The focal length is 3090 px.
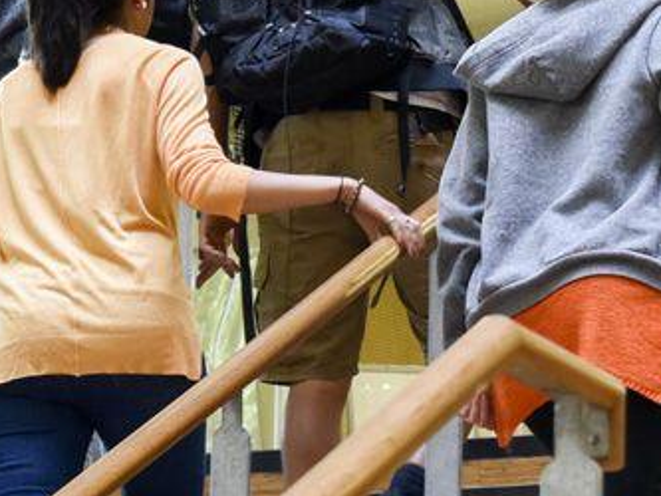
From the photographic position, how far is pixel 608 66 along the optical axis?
15.8 feet

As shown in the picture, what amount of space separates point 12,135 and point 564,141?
0.92 metres

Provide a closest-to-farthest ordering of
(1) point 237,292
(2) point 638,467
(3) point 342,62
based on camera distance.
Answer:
(2) point 638,467, (3) point 342,62, (1) point 237,292

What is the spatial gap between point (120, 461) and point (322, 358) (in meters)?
0.96

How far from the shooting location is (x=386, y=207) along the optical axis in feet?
17.0

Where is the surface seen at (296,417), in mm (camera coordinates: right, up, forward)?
(-61, -308, 5616)

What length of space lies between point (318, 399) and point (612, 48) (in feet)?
3.57

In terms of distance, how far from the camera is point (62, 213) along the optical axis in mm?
4960

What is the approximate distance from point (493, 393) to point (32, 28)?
100 cm

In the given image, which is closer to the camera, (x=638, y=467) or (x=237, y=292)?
(x=638, y=467)

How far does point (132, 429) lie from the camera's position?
16.2 feet

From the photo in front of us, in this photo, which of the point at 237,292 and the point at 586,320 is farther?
the point at 237,292

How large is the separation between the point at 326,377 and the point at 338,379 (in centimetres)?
3

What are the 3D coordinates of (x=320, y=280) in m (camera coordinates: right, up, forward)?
(-0.02, -0.06, 5.67)

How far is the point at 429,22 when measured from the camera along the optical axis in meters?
5.65

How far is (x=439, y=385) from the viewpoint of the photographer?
3.79m

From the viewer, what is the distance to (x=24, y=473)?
4.92 m

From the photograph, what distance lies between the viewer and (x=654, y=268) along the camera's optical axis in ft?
15.3

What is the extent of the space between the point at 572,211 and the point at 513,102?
0.24 m

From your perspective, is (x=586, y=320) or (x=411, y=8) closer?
(x=586, y=320)

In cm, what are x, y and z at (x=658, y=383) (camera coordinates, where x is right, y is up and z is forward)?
(49, -20, 461)

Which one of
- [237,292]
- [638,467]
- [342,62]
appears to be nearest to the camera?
[638,467]

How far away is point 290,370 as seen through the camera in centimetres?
558
